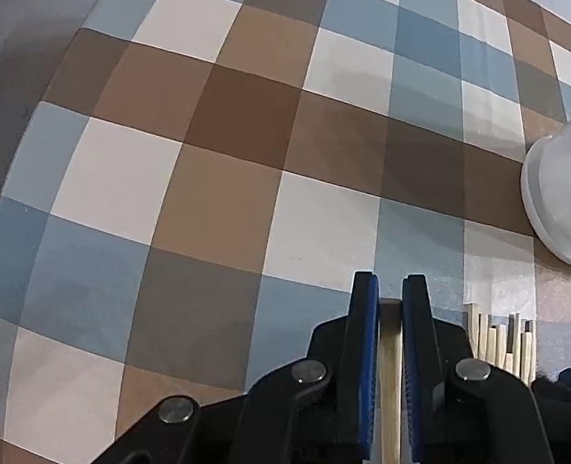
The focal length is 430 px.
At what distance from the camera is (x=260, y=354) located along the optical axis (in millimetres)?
215

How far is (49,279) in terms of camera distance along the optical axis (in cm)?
20.3

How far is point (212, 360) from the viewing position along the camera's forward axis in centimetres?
20.9

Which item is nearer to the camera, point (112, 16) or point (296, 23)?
point (112, 16)

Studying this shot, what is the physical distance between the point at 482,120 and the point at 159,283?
260 millimetres

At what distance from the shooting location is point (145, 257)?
218mm

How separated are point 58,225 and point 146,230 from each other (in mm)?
52

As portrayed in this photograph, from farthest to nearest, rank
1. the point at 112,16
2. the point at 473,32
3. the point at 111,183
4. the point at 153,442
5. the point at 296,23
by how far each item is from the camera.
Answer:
the point at 473,32 → the point at 296,23 → the point at 112,16 → the point at 111,183 → the point at 153,442

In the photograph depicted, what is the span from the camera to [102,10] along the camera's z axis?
25.8 cm

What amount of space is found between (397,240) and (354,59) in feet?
0.451

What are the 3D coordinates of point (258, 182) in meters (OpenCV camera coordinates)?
(-0.016, -0.028, 0.245)

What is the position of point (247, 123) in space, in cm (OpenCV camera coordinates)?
(-2.5, -6.5, 25.5)

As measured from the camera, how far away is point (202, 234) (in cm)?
22.9

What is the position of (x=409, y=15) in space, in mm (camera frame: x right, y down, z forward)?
(100, -186, 322)

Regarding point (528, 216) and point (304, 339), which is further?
point (528, 216)

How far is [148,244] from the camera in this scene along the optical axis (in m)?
0.221

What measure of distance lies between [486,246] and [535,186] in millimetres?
58

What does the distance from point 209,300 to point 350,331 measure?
5.49 inches

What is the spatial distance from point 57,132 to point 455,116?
0.277 metres

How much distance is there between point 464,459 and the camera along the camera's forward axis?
0.213ft

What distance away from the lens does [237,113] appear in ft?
0.839

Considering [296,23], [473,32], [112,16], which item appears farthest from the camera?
[473,32]

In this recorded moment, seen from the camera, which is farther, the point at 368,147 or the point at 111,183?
the point at 368,147
